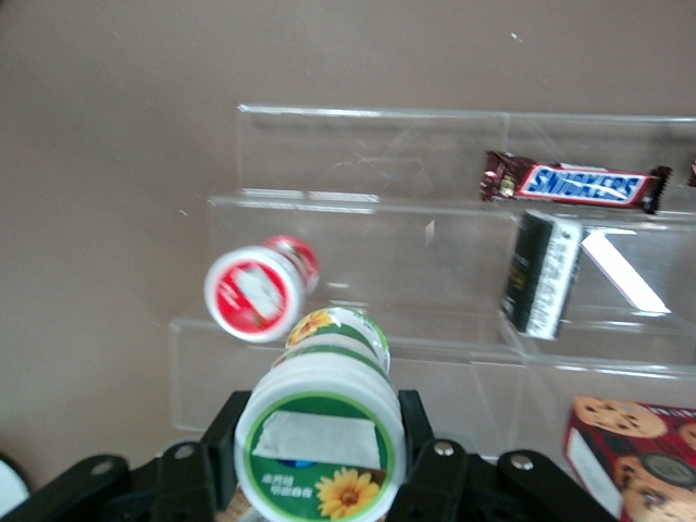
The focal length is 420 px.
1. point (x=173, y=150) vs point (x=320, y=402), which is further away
point (x=173, y=150)
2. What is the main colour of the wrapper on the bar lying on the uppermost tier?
Dark brown
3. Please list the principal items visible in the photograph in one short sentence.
The photograph shows two round containers with white-rimmed lids, a wrapped bar, a small dark box, a red box picturing cookies, a clear tiered stand and a black gripper.
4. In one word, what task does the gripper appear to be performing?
Grasping
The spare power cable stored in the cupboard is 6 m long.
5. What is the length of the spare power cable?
6 m
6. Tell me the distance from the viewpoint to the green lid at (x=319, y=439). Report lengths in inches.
4.9
